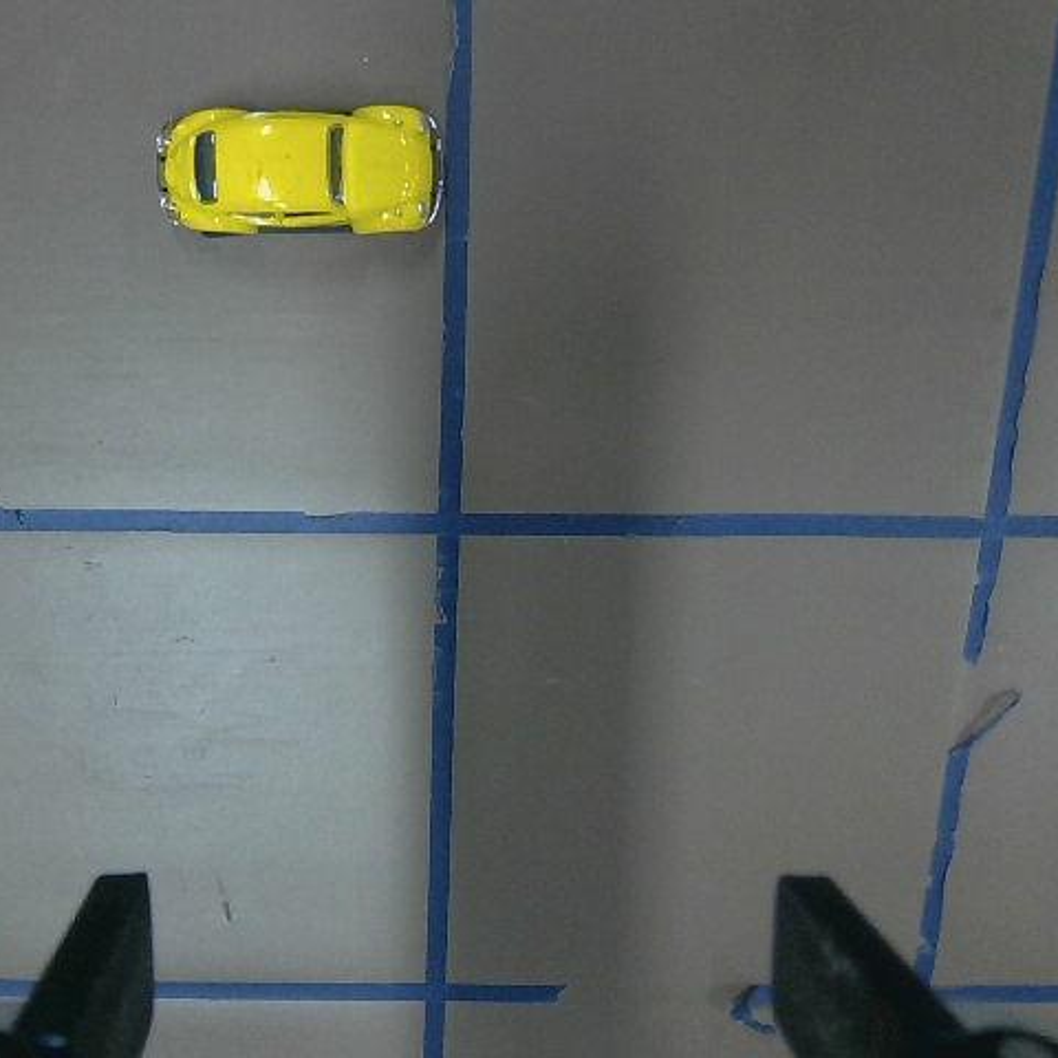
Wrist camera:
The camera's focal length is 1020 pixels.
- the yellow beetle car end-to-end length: 112 mm
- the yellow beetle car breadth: 43 mm
